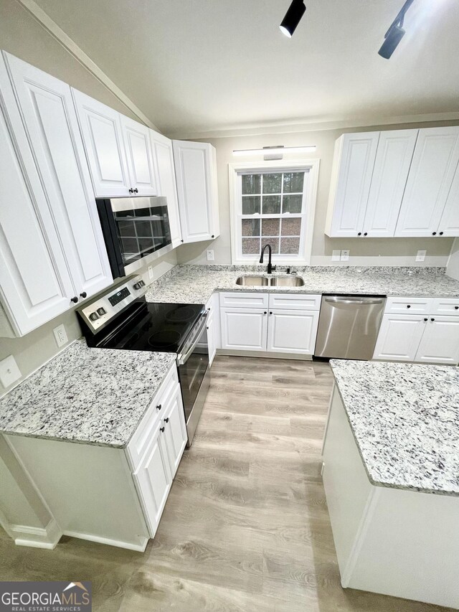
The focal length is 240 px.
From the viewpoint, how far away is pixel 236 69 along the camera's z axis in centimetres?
160

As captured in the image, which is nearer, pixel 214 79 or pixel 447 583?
pixel 447 583

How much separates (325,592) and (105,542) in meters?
1.17

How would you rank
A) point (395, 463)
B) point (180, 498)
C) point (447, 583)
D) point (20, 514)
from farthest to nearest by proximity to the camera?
point (180, 498)
point (20, 514)
point (447, 583)
point (395, 463)

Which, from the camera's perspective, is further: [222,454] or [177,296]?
[177,296]

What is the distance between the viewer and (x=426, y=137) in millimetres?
2135

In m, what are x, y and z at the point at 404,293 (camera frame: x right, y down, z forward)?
(1.73, -0.13, 2.32)

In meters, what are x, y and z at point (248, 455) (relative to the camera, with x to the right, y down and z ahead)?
(0.15, 1.14, 1.80)

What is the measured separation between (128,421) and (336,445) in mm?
1137

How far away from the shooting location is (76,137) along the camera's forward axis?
3.81 ft

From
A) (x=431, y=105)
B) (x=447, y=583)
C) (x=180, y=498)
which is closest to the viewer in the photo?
(x=447, y=583)

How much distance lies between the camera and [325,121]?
2395mm

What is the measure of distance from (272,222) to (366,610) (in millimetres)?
3085

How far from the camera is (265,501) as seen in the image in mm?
1523

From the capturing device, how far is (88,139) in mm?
1235

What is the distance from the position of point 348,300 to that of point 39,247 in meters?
2.49

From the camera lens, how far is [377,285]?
251 cm

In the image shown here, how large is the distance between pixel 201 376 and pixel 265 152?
2.32m

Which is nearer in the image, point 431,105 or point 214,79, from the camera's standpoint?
point 214,79

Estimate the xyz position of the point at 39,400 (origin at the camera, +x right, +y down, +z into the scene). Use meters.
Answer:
(-0.91, 0.45, 1.12)

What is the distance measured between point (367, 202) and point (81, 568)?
137 inches

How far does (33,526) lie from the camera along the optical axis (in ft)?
4.23

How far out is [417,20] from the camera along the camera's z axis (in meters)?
1.21
